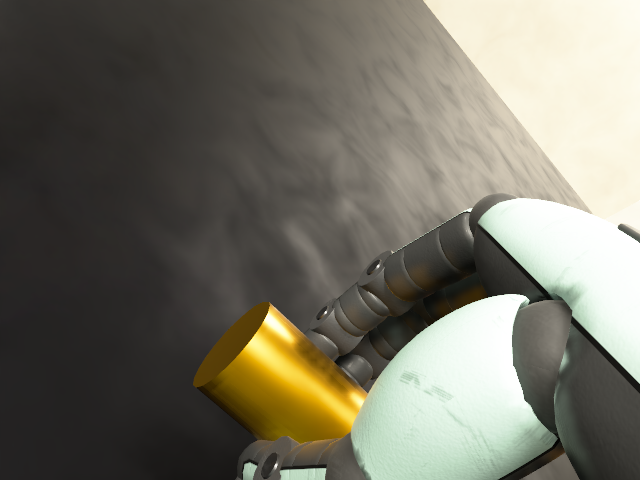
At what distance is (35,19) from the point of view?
0.267 m

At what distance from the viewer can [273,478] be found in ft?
0.368

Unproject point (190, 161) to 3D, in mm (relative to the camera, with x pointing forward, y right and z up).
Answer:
(294, -71, 43)

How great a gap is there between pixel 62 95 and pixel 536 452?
0.833 feet

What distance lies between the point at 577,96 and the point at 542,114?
0.956 feet

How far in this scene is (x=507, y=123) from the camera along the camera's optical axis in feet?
3.210

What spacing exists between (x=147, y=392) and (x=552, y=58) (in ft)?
15.701

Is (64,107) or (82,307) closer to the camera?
(82,307)

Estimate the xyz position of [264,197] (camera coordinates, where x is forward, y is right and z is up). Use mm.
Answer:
(326, -34, 26)

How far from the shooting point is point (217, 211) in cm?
28.9

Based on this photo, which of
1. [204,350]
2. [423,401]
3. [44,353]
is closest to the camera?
[423,401]

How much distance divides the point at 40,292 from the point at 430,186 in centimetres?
40.5

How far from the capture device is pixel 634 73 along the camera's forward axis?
13.798ft

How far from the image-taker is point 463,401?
75 mm

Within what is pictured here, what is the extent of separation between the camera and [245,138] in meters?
0.345

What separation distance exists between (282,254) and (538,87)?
470.2cm

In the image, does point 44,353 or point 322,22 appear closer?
point 44,353

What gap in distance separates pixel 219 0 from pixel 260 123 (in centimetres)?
12.5

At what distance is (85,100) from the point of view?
0.262 meters

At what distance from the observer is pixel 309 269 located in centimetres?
32.0

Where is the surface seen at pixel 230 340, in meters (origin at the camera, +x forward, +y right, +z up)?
(0.141, -0.023, -0.026)

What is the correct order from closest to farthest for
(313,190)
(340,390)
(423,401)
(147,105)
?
(423,401) < (340,390) < (147,105) < (313,190)

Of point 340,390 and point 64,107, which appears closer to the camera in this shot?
point 340,390
